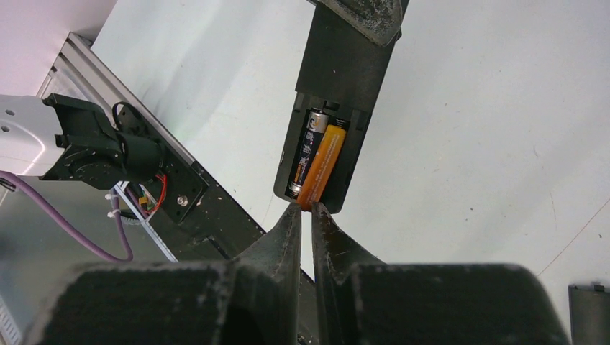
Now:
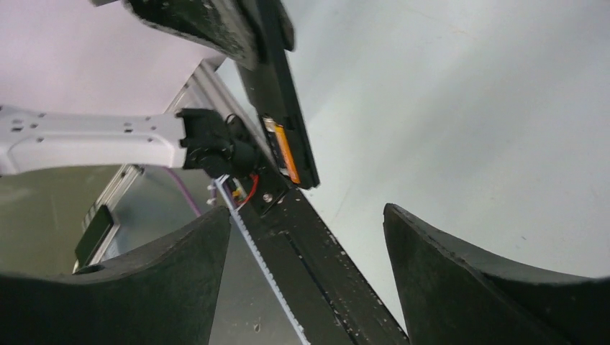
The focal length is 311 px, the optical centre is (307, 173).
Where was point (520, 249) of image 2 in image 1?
[469, 221]
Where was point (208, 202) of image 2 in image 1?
[110, 215]
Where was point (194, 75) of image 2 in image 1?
[63, 55]
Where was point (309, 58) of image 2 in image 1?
[208, 23]
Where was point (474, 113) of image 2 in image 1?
[406, 74]
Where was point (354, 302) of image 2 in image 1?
[303, 306]
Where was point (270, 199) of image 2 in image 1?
[186, 202]
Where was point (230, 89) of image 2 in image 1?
[112, 70]
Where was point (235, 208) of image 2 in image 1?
[145, 217]
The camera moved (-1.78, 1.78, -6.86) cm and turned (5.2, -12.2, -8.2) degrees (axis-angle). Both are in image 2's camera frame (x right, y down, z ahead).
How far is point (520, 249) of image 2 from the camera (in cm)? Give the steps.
Match in image 1: (469, 221)
Lens distortion: small
With the camera's turn undone = (469, 221) rotated by (-5.2, 12.2, 8.2) degrees = (558, 292)
Disparity in y = 292 - 249 = 43 px
Pixels from centre = 292 - 173 = 119 px
Depth = (focal length * move down - pixels from centre * move ahead) / disparity = (311 * 1.78 - 119 * (-6.86)) / 43 = (553.58 - (-816.34)) / 43 = 1369.92 / 43 = 31.9 cm
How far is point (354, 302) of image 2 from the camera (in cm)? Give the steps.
Match in image 1: (303, 306)
Lens distortion: small
With the camera's turn undone = (303, 306) rotated by (-5.2, 12.2, 8.2) degrees = (349, 346)
Disparity in y = 346 - 302 = 44 px
Pixels from centre = 346 - 173 = 173 px
Depth = (focal length * move down - pixels from centre * move ahead) / disparity = (311 * 1.78 - 173 * (-6.86)) / 44 = (553.58 - (-1186.78)) / 44 = 1740.36 / 44 = 39.6 cm
